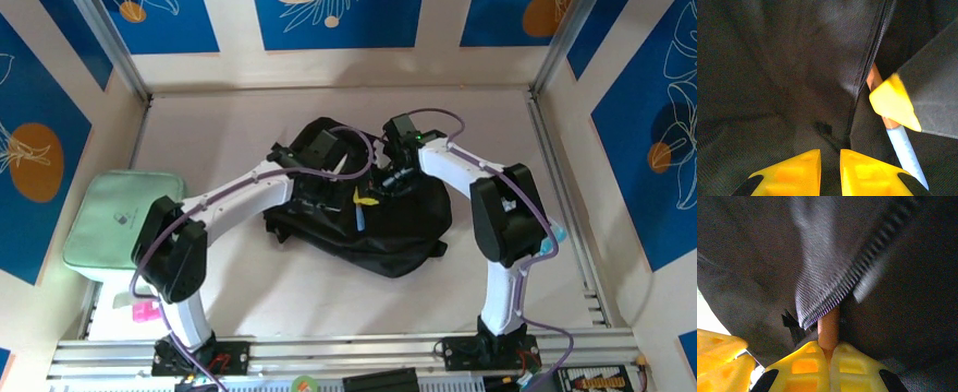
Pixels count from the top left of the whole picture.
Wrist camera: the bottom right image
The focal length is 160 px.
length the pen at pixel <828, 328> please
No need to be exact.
2 centimetres.
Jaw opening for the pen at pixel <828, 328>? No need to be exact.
1 centimetre.
